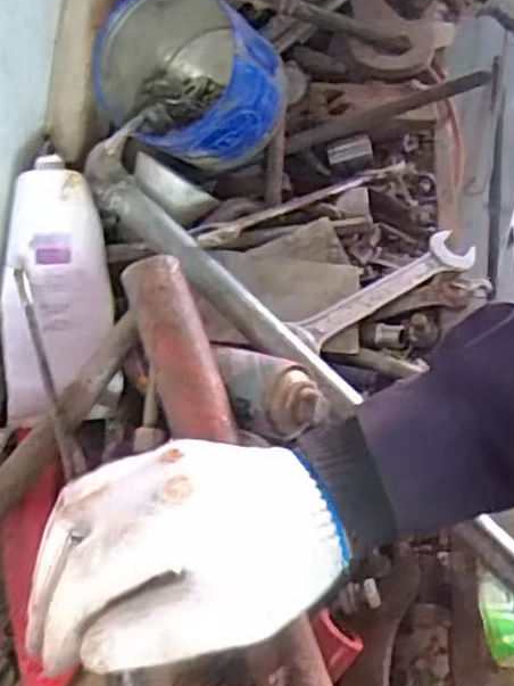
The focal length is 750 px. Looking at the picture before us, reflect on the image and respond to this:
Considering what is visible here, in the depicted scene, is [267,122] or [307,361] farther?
[267,122]

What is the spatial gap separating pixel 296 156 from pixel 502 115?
1.574 ft

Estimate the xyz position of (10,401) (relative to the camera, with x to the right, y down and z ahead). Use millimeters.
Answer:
(-167, 38, 534)

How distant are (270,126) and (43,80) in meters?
0.195

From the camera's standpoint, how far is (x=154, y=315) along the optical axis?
1.621 feet

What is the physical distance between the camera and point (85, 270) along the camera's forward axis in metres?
0.568

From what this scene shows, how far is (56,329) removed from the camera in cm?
56.2

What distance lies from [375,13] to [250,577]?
609mm

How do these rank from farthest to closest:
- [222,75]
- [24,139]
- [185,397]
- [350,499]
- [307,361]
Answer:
[222,75]
[24,139]
[307,361]
[185,397]
[350,499]

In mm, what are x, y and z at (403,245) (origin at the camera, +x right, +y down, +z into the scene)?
(133, -89, 665)

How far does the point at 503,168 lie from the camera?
1115 millimetres

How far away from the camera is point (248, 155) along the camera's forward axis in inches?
25.86

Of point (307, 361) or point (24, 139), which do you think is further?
point (24, 139)

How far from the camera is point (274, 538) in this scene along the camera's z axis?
0.348m

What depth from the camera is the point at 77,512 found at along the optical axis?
1.162 feet

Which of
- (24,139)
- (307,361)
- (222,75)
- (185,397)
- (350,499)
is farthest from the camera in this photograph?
(222,75)

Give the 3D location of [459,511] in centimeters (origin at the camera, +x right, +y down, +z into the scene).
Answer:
(10.7, 8.7, 39.1)

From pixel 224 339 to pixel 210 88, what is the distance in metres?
0.240

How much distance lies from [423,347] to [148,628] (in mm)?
349

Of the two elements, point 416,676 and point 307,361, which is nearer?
point 416,676

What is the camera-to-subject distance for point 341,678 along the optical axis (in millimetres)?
464

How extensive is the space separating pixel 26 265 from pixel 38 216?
0.122ft

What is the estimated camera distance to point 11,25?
1.898ft
